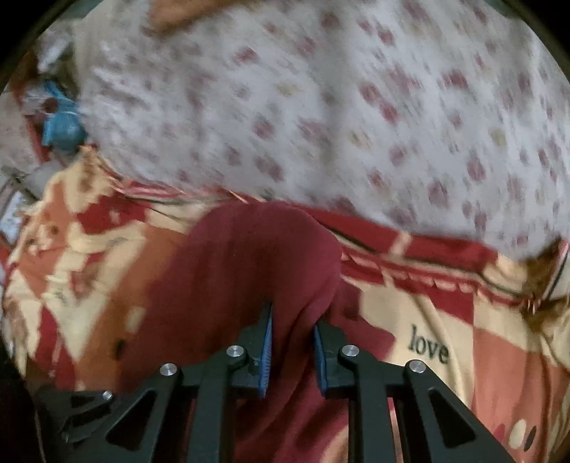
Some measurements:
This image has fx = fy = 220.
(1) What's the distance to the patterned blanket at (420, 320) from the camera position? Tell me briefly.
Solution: The z-distance from the camera to the patterned blanket at (420, 320) is 7.6 inches.
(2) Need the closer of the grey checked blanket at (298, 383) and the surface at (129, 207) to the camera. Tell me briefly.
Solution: I don't see the grey checked blanket anywhere in the frame.
